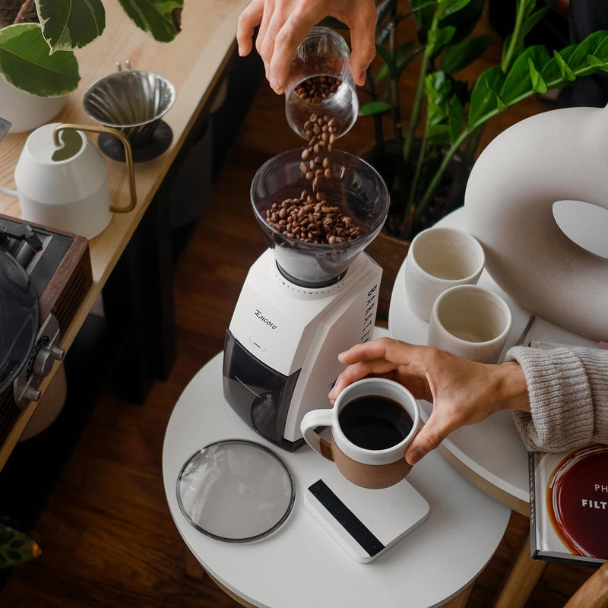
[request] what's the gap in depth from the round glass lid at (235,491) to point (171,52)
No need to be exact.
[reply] 1 foot
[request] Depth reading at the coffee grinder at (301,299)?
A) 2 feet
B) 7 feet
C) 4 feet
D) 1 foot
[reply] C
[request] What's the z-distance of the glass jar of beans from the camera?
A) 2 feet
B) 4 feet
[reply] B
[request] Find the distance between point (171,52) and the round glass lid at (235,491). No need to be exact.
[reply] 2 feet
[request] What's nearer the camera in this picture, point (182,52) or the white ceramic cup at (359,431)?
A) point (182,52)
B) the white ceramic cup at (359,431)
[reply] B
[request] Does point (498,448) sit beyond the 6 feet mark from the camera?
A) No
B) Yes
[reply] A
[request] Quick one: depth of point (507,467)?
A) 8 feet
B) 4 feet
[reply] B
